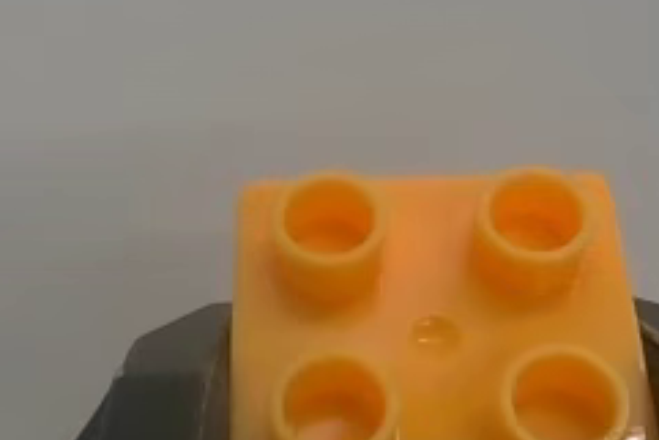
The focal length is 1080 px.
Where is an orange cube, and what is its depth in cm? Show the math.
Pixel: (438, 419)
Edge pixels: (233, 415), (652, 415)
Span in pixels = 652 − 233 = 419 px
True span ≈ 3.0 cm
Distance from the camera = focal length × true span ÷ span in pixels = 1080 × 3.0 ÷ 419 = 7.7 cm
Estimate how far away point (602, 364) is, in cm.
7.4
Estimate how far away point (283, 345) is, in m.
0.082
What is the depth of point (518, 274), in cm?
8.0
